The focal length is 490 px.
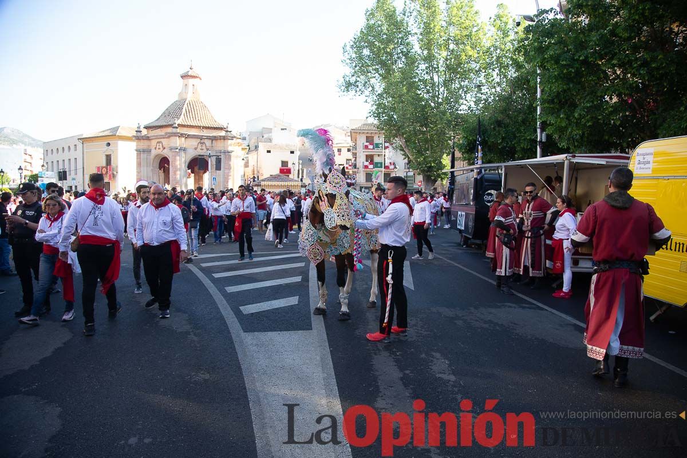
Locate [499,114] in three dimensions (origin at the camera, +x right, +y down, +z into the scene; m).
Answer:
(7.61, -5.60, 24.06)

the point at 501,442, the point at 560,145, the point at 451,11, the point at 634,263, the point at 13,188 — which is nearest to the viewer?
the point at 501,442

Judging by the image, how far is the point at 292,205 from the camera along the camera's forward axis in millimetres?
24188

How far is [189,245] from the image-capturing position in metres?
14.3

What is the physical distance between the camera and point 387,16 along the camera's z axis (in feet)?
124

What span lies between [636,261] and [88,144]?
83.6 meters

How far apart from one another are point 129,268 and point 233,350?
7.56 m

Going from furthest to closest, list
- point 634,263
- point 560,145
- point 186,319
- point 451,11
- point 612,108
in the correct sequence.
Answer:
point 451,11
point 560,145
point 612,108
point 186,319
point 634,263

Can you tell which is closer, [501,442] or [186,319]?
[501,442]

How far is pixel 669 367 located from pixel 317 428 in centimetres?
408

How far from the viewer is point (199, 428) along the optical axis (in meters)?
3.91

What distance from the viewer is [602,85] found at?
1292cm

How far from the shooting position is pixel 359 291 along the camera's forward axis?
367 inches

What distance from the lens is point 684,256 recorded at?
6602 mm

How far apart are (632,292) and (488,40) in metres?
35.1

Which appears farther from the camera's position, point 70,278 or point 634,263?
point 70,278

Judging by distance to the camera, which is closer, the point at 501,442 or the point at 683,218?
the point at 501,442

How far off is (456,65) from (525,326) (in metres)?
32.3

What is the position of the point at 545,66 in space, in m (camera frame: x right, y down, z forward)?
(5.53, -4.45, 13.48)

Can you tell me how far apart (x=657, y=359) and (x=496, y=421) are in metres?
2.89

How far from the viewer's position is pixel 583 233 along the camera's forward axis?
200 inches

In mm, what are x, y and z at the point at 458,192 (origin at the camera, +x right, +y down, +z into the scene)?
(4796, -1535, 20516)

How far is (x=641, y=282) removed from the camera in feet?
16.3
